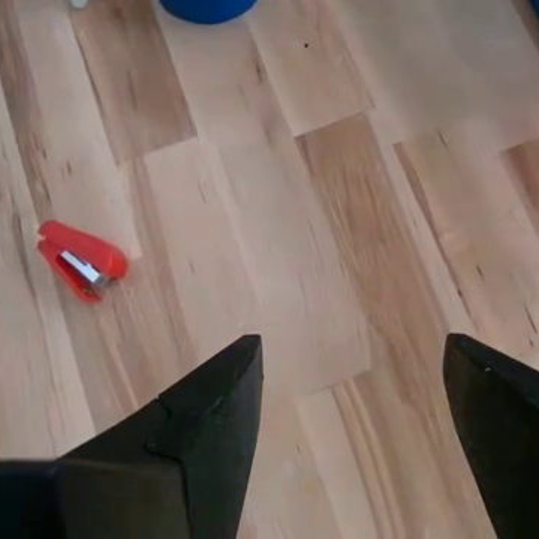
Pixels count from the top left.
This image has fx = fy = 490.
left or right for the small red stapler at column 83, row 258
Left
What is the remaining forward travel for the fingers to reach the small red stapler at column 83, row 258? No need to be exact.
~4in
